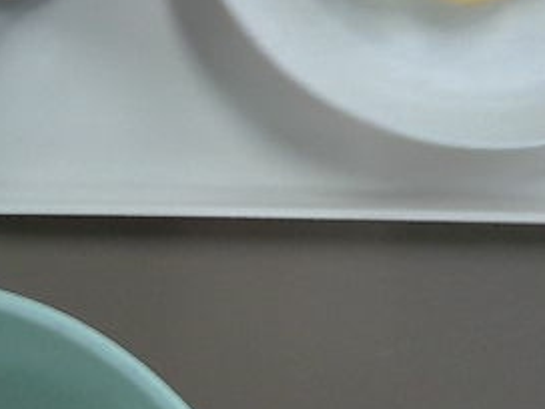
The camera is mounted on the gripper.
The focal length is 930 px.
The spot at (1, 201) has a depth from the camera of 12.1 inches.
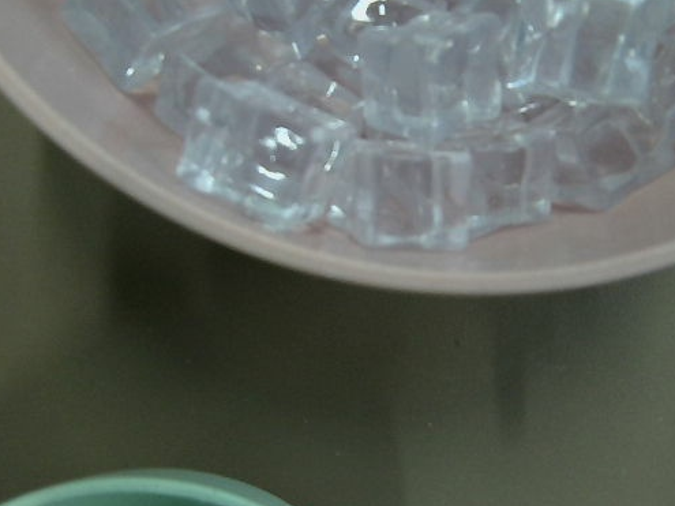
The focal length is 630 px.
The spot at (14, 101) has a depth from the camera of 3.8 inches.
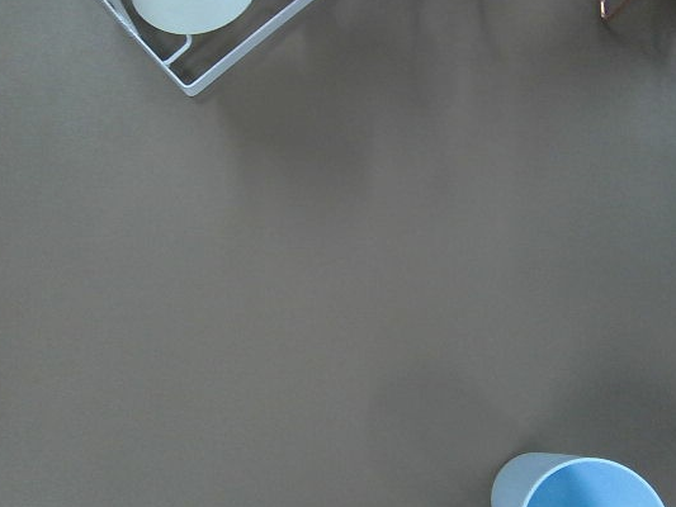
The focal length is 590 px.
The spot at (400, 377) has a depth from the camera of 15.0 inches.
